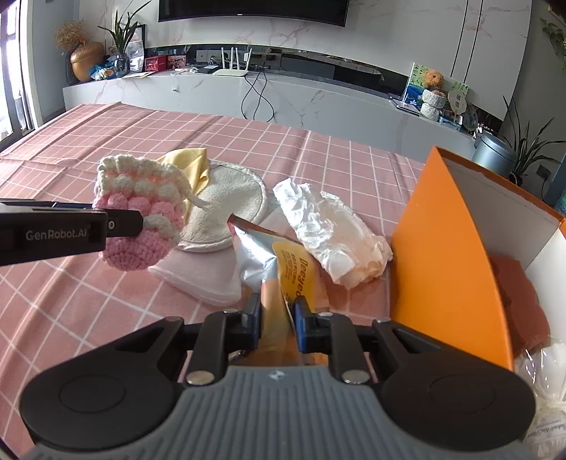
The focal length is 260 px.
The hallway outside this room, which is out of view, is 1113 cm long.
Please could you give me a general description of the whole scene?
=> A black robotic gripper reaches over a pink tiled surface holding several loose items, including a knitted pink and white object, crumpled packaging and fabric pieces. An open box with an orange side stands on the right. Behind them is a long pale counter with plants and various small objects.
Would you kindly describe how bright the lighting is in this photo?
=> Bright, even indoor light.
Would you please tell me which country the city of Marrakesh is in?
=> Marrakesh is in Morocco.
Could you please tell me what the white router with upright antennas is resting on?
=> It is resting on the long white marble-patterned counter at the back of the room.
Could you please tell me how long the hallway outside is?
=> 1113 cm
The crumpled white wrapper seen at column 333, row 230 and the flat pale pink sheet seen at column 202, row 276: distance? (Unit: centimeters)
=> 11.3 centimeters
